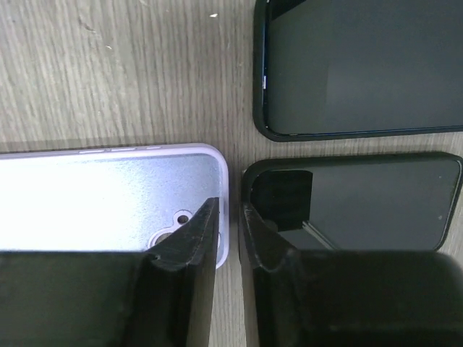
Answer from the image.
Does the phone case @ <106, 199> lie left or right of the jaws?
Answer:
Left
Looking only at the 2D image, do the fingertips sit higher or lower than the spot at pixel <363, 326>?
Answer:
Higher
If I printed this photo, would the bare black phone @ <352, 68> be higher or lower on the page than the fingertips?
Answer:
Higher
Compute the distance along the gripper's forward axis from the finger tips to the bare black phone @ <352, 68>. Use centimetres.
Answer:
About 5.0 cm
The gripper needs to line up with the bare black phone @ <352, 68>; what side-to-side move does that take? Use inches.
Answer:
Right by 2.5 in
